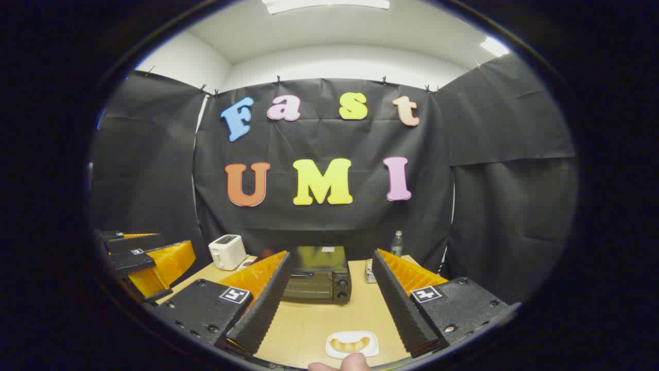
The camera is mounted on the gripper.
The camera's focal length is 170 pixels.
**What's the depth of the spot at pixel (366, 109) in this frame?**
Roughly 40.7 in.

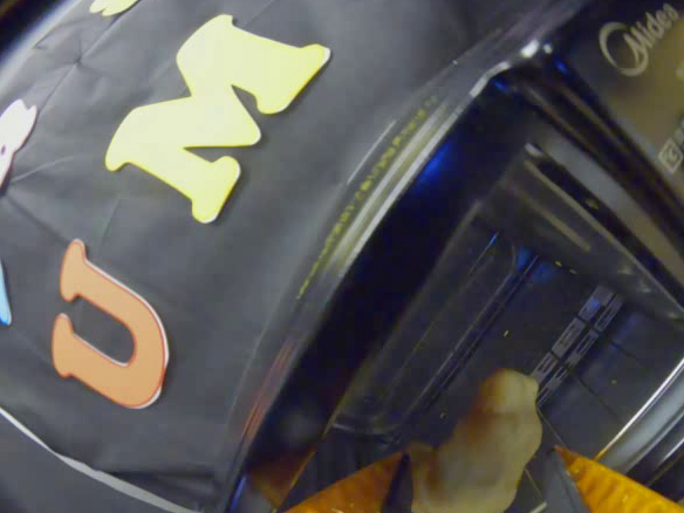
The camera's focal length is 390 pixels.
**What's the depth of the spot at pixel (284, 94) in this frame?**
Roughly 22.3 in.

